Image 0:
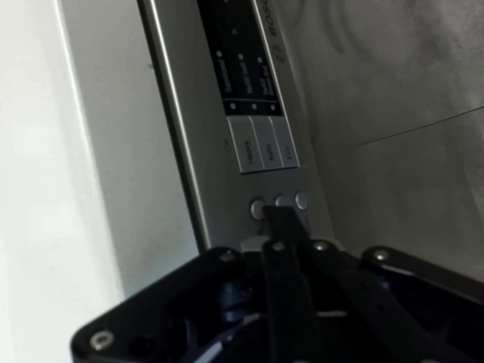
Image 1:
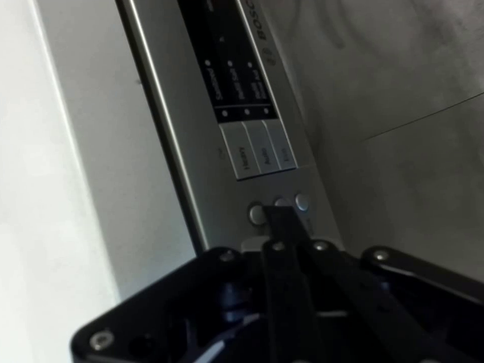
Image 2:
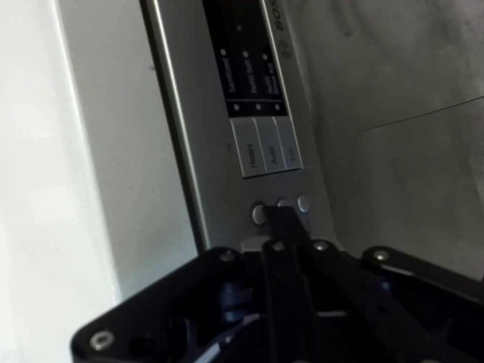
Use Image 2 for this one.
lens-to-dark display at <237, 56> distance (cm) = 18.8
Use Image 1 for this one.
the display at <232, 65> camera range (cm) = 20.0
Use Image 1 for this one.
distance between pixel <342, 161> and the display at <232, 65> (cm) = 82.5
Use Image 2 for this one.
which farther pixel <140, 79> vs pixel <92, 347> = pixel <140, 79>
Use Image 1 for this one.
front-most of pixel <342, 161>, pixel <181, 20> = pixel <181, 20>
